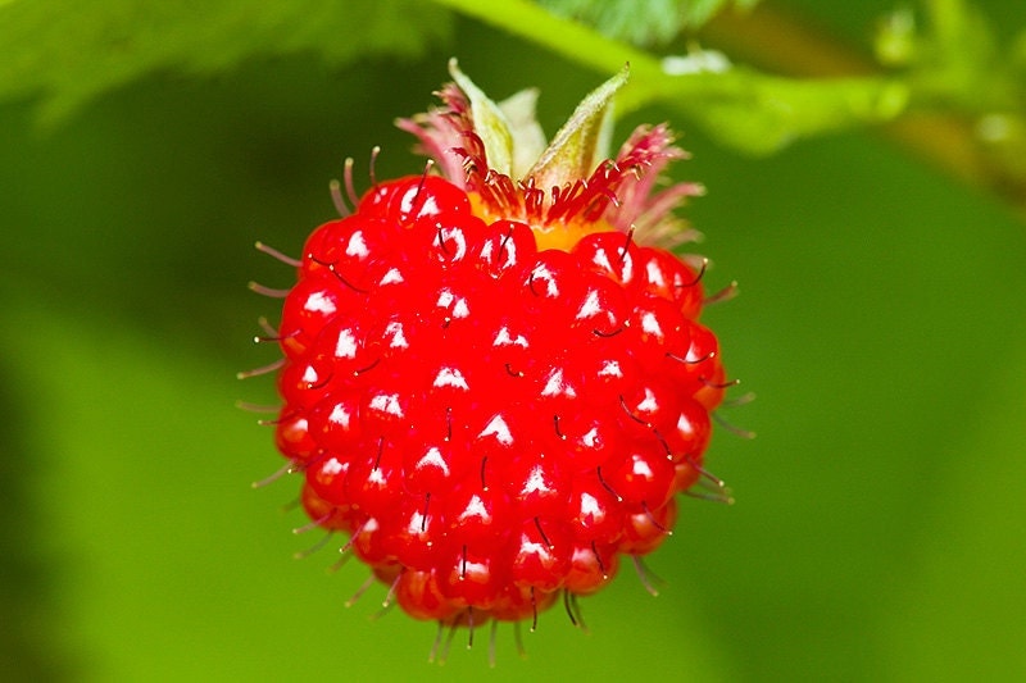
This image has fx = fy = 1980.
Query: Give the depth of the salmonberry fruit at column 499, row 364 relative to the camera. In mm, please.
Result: About 81 mm
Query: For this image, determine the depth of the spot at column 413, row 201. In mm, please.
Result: About 84 mm
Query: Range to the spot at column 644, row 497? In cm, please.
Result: About 8.4 cm
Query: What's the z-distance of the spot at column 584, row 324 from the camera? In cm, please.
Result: About 8.2 cm
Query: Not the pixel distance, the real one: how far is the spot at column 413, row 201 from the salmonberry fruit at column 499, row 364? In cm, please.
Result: About 0.8 cm
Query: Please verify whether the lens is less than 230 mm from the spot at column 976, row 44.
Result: Yes
